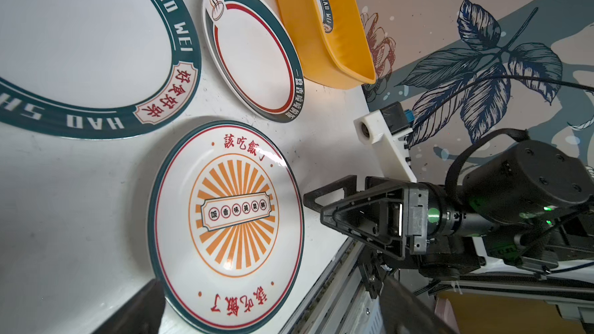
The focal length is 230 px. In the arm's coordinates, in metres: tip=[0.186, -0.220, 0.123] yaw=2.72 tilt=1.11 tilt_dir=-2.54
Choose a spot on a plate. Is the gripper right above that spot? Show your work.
Plate: at (229, 228)
Going straight down, the gripper lands at: (165, 279)
Gap right in the image ≈ 0.057 m
Gap up in the image ≈ 0.037 m
Image right, in the arm's axes = (cos(yaw), sin(yaw)) = (cos(2.72), sin(2.72)) = (-0.912, 0.409)
Image up, in the arm's axes = (-sin(yaw), cos(yaw)) = (-0.409, -0.912)
Move = gap right × image right + gap up × image up = 0.057 × (-0.912, 0.409) + 0.037 × (-0.409, -0.912) = (-0.067, -0.010) m
New position = tip + move = (0.186, -0.220) + (-0.067, -0.010) = (0.119, -0.230) m
Length of the move = √((-0.067)² + (-0.010)²) = 0.068 m
Lined up (within 0.02 m)? 0.068 ≥ 0.02, so no
